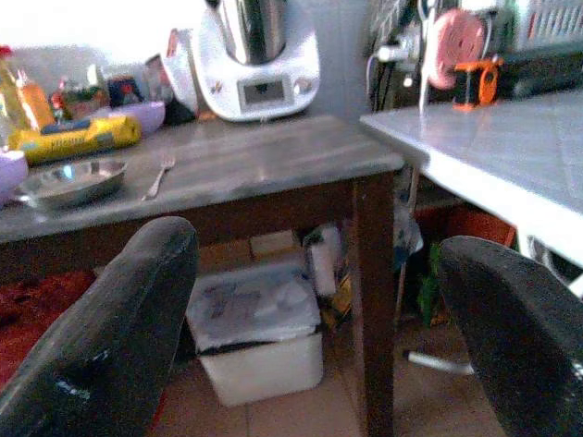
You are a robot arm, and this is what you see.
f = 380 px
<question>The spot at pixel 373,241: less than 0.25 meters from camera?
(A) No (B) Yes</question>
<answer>A</answer>
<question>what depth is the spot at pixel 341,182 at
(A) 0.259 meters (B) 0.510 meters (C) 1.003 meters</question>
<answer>B</answer>
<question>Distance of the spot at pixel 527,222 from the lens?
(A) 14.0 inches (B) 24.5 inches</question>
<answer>A</answer>
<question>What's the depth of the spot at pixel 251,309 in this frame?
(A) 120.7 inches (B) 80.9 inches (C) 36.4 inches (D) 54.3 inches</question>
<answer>C</answer>
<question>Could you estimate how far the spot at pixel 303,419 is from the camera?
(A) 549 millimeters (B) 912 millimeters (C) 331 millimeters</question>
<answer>B</answer>
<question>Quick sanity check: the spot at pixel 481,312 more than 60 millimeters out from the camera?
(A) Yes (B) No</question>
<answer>A</answer>
